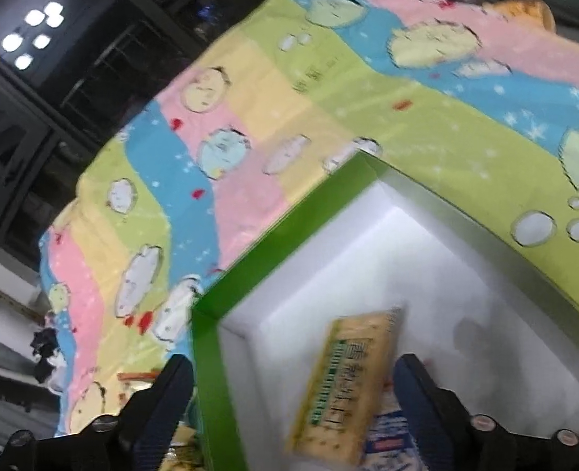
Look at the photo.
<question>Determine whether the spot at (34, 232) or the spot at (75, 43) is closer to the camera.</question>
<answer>spot at (75, 43)</answer>
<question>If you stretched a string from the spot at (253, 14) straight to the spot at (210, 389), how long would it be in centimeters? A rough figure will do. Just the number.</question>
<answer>67</answer>
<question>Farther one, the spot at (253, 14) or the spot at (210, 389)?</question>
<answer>spot at (253, 14)</answer>
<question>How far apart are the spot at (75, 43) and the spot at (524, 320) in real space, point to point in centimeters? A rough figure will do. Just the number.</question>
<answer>153</answer>
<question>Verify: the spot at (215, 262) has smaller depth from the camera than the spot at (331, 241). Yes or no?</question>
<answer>No</answer>
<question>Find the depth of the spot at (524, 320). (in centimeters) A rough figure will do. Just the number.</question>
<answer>15</answer>
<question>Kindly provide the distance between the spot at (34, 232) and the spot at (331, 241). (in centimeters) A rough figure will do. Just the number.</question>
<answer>148</answer>
